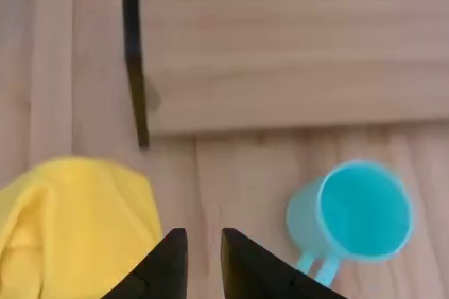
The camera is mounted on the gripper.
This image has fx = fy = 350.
Prompt: On which side of the cyan mug, right or left as the camera sees it, should a brace go so it doesn't tip when the gripper pushes it sideways?
(A) left
(B) right
Response: B

Prompt: From the camera's view, which side of the gripper is the cyan mug on, right or left?
(A) right
(B) left
Response: A

